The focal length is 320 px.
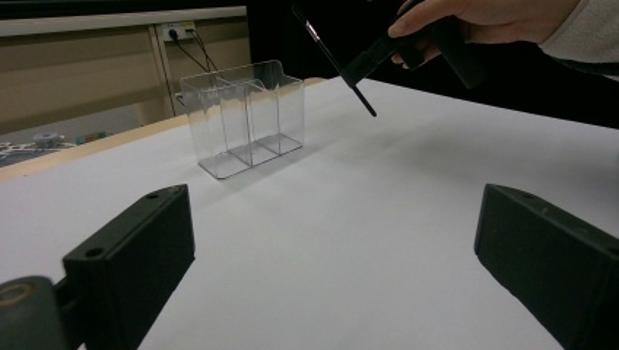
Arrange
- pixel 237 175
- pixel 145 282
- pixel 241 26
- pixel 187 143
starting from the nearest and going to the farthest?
pixel 145 282 < pixel 237 175 < pixel 187 143 < pixel 241 26

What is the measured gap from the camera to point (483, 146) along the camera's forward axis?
1.449ft

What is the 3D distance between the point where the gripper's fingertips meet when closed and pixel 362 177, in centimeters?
26.2

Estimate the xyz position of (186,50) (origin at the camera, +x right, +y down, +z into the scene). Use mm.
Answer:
(-610, -620, 1562)

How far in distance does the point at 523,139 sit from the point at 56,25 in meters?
1.53

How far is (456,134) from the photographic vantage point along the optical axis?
473 millimetres

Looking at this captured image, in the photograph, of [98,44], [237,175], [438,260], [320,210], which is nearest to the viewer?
[438,260]

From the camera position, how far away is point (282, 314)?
0.706 feet

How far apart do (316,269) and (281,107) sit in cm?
19.2

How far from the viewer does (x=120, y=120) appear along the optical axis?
1.86 m

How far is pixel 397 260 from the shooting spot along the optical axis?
259 mm

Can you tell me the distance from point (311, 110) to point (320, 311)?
0.40 metres

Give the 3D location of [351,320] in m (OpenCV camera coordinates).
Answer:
(0.028, 0.097, 0.212)

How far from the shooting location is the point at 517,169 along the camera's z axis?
386 millimetres

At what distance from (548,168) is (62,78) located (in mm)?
1613

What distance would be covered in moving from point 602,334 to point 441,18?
33.0cm

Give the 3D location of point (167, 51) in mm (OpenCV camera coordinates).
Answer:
(-680, -591, 1507)

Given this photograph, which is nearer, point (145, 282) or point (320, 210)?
point (145, 282)

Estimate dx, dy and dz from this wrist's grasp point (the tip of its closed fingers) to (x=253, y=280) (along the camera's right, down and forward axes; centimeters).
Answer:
(-5.2, 7.2, 12.5)

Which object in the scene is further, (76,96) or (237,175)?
(76,96)

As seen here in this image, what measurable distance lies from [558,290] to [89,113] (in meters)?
1.71

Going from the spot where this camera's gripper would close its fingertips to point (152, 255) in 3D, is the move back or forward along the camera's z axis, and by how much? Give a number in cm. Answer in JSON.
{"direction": "back", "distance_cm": 4.0}

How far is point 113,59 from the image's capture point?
1366mm

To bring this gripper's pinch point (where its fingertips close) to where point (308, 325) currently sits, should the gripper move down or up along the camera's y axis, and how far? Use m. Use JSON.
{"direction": "down", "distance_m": 0.092}

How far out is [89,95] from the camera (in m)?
1.37

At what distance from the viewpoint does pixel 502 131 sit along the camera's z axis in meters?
0.48

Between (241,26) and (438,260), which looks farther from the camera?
(241,26)
